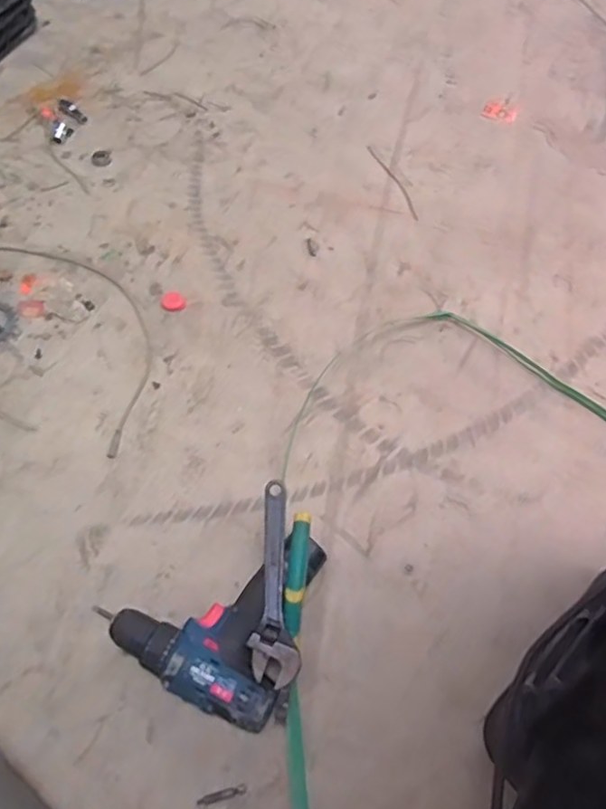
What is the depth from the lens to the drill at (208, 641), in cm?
64.9
